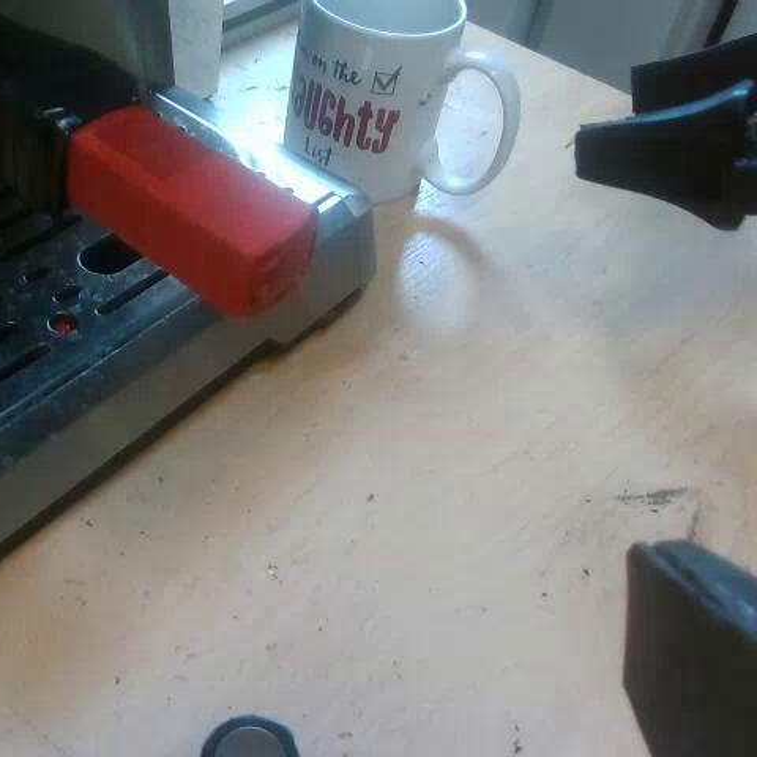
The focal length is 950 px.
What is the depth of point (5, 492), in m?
0.304
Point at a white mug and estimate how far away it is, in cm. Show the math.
Position in the image: (379, 95)
Edge pixels: (290, 100), (518, 100)
Apparent size = 518 - 290 = 228 px
Actual size ≈ 11.2 cm
Depth = focal length × actual size / apparent size = 950 × 11.2 / 228 = 46.7 cm
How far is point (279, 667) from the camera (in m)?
0.318
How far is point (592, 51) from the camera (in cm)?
126.6
